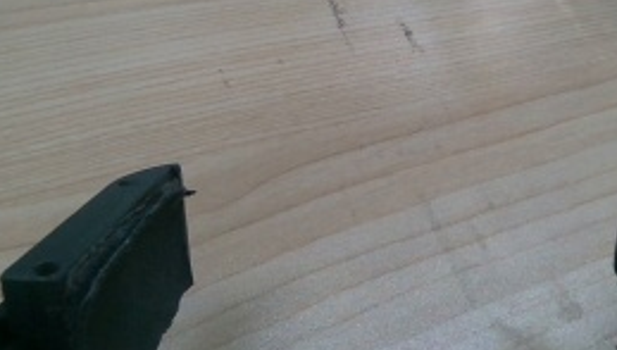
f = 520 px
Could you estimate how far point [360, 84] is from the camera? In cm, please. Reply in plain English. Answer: From the lens, point [360, 84] is about 22 cm away.
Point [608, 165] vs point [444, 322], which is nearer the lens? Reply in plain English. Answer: Between point [608, 165] and point [444, 322], the lens is nearest to point [444, 322].
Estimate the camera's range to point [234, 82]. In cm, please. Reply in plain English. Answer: Relative to the camera, point [234, 82] sits at a depth of 23 cm.
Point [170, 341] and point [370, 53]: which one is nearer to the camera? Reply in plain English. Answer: Checking point [170, 341] against point [370, 53], the one with less depth is point [170, 341].
